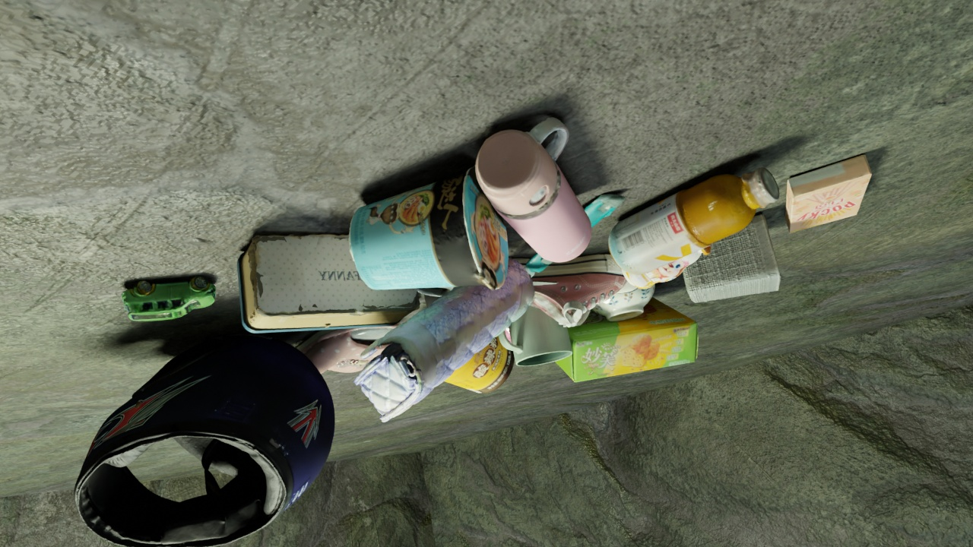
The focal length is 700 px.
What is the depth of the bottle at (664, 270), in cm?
88.3
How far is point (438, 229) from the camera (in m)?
0.570
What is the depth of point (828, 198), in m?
0.829
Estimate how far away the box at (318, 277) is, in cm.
69.8
